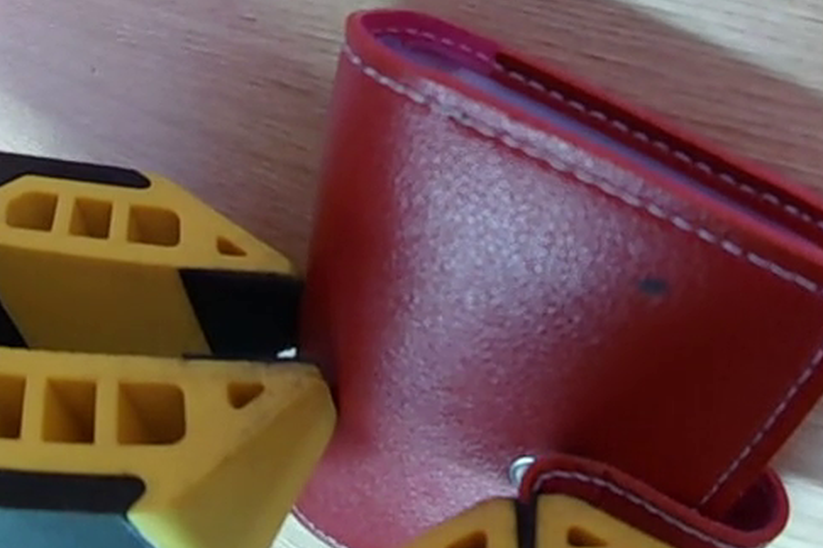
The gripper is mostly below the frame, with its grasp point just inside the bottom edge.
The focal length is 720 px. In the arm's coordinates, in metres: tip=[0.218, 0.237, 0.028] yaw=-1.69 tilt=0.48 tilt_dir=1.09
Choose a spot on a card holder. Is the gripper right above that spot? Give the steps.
Card holder: pixel (549, 276)
Spot straight below the gripper: (595, 440)
Error right in the image ≈ 0.000 m
Error up in the image ≈ 0.039 m
Image right, in the arm's axes = (cos(yaw), sin(yaw)) = (cos(-1.69), sin(-1.69)) = (-0.119, -0.993)
Image up, in the arm's axes = (-sin(yaw), cos(yaw)) = (0.993, -0.119)
Move = error right × image right + error up × image up = 0.000 × (-0.119, -0.993) + 0.039 × (0.993, -0.119) = (0.039, -0.005) m
Target = tip + move = (0.218, 0.237) + (0.039, -0.005) = (0.257, 0.232) m
Length of the move = √(0.039² + (-0.005)²) = 0.039 m
Lined up (within 0.02 m)? 0.039 ≥ 0.02, so no
